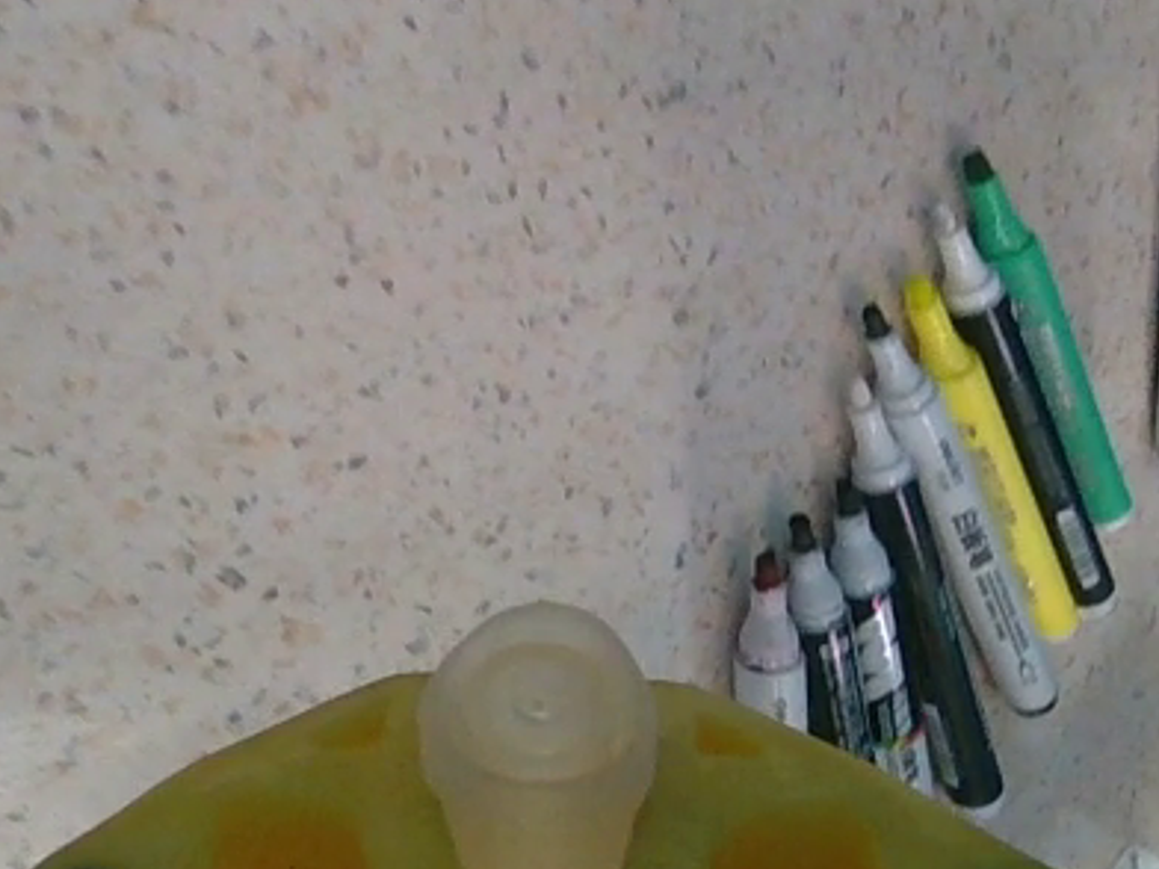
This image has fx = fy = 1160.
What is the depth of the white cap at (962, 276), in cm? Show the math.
True size ≈ 2.3 cm
Endpoints: (928, 224), (983, 308)
Size in the image = √((983 − 928)² + (308 − 224)²) = 100 px
Depth = focal length × true size ÷ size in the image = 1160 × 2.3 ÷ 100 = 26.7 cm
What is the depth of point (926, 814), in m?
0.07
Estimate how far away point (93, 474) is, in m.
0.18
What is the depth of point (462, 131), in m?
0.20
